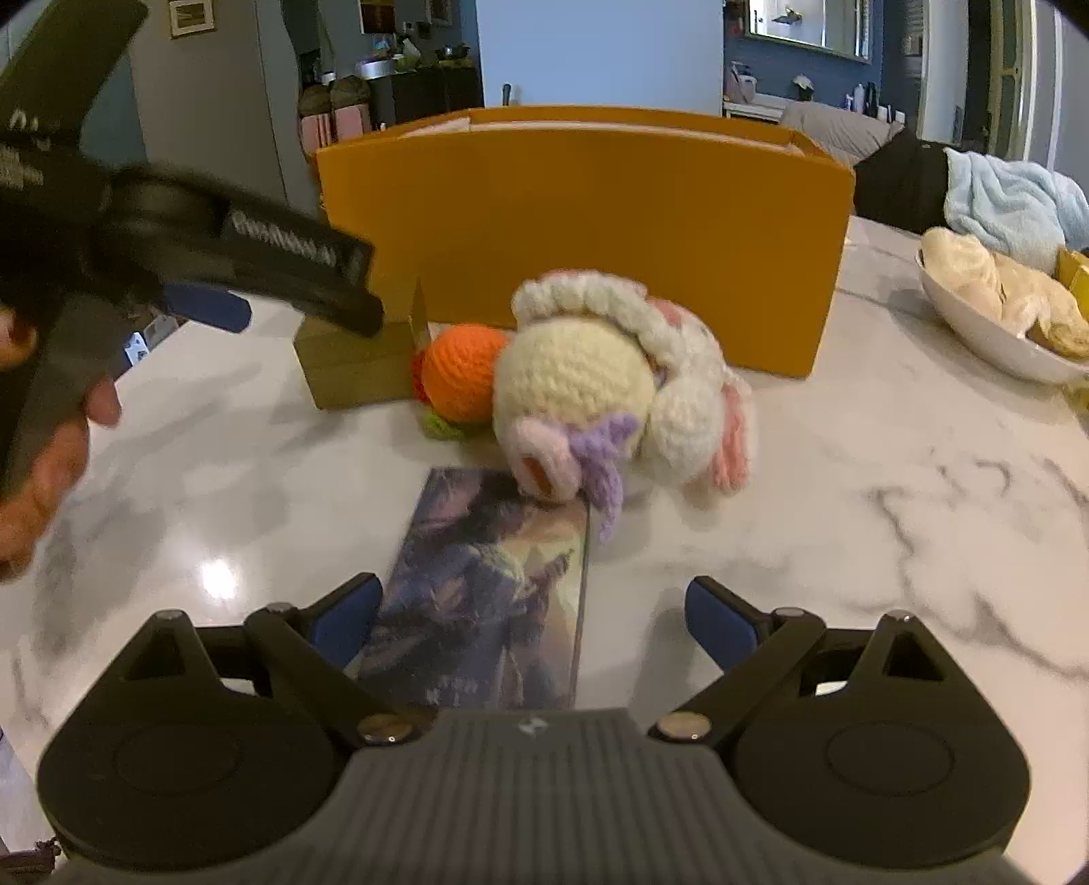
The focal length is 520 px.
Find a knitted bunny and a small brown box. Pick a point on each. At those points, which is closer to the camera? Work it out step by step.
Knitted bunny: at (606, 376), depth ≈ 14.5 cm
Small brown box: at (349, 369), depth ≈ 23.3 cm
Comparison: 14.5 < 23.3
Answer: knitted bunny
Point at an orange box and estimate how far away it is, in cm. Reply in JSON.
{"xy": [727, 216], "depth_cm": 20.3}
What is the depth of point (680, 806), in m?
0.04
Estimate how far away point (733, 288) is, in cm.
22.7
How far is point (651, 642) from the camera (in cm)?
15.1
